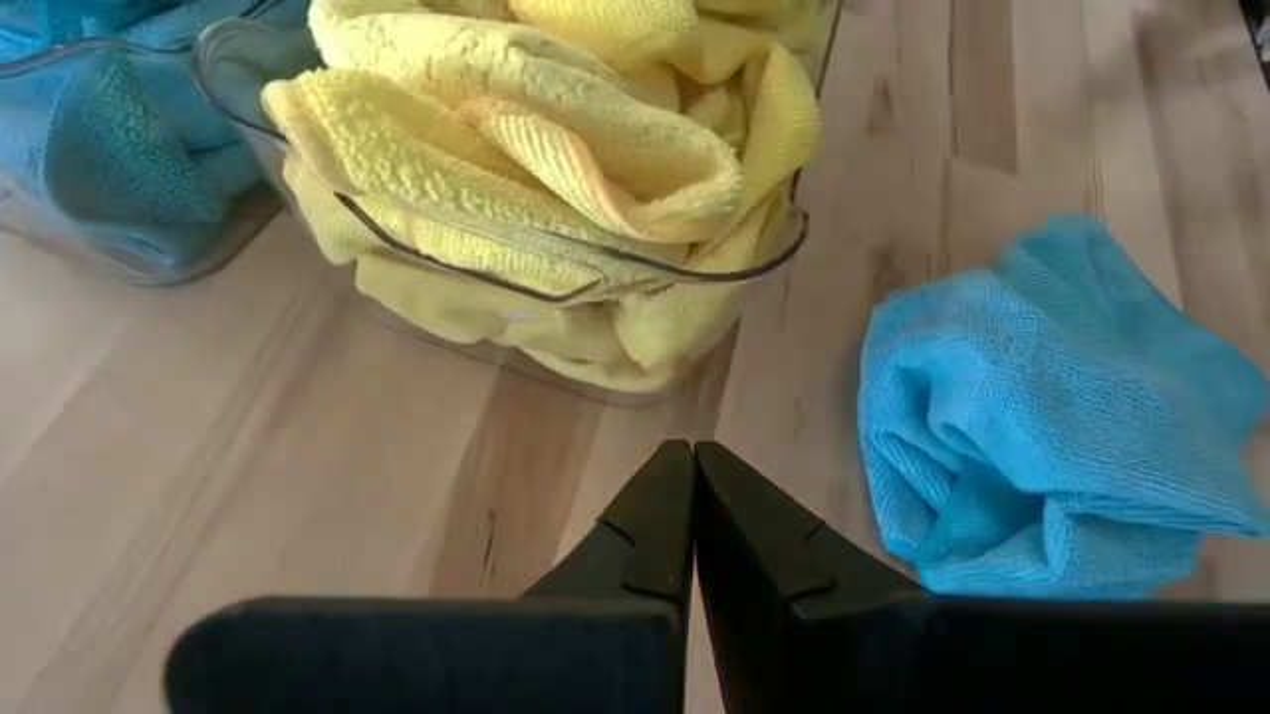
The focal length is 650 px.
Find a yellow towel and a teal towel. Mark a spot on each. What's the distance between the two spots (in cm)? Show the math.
Yellow towel: pixel (491, 131), depth ≈ 13.9 cm
Teal towel: pixel (1060, 407), depth ≈ 21.4 cm
Offset in the image plane ≈ 18.6 cm
Depth offset = 21.4 - 13.9 = 7.5 cm
Total distance = √(offset in the image plane² + depth offset²) = √(18.6² + 7.5²) = 20.1 cm
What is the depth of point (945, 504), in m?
0.231
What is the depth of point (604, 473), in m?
0.235
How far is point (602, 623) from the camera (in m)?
0.035
